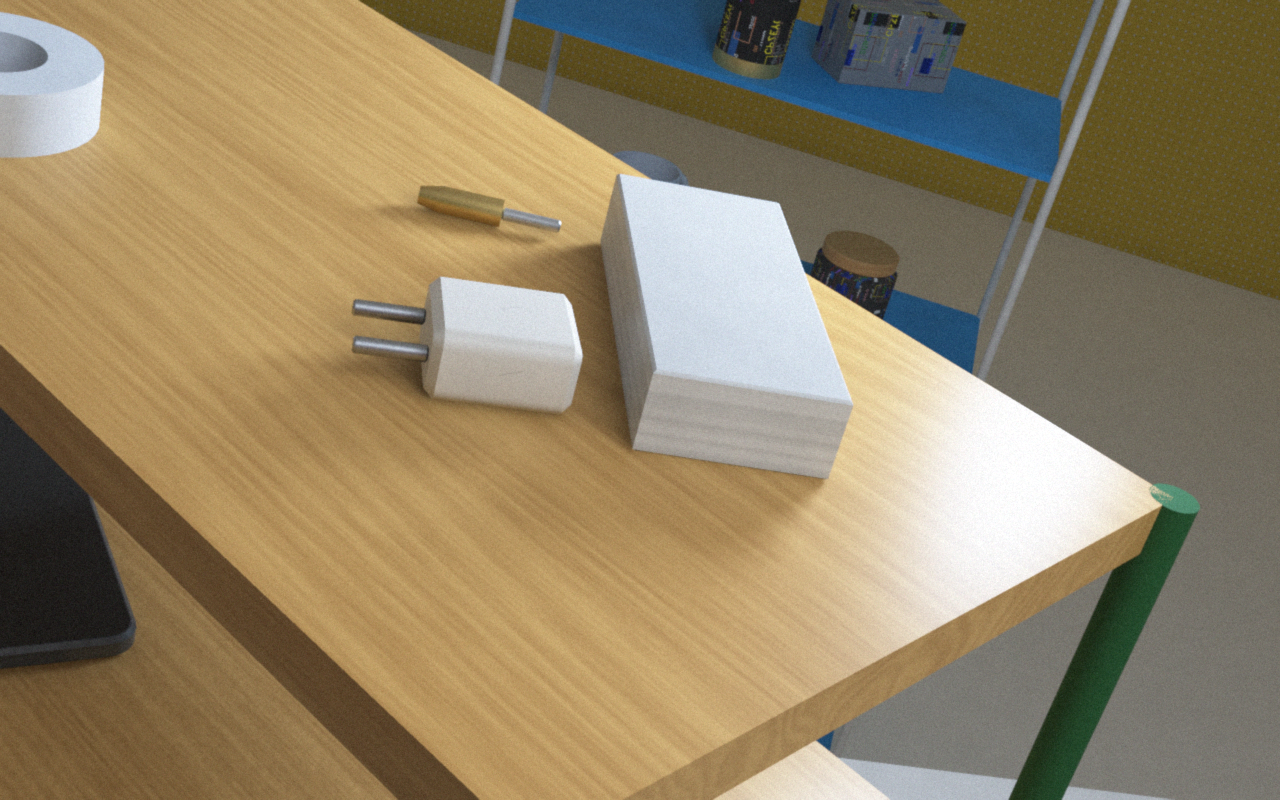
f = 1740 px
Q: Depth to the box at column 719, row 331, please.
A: 0.449 m
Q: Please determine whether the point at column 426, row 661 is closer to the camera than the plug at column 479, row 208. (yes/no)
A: yes
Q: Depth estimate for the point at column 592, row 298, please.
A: 0.502 m
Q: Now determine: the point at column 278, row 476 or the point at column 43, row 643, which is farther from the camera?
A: the point at column 43, row 643
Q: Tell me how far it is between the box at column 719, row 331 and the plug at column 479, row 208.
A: 0.108 m
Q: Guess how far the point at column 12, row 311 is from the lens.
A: 0.423 m
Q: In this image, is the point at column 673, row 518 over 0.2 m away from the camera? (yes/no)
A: yes
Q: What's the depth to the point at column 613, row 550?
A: 0.395 m
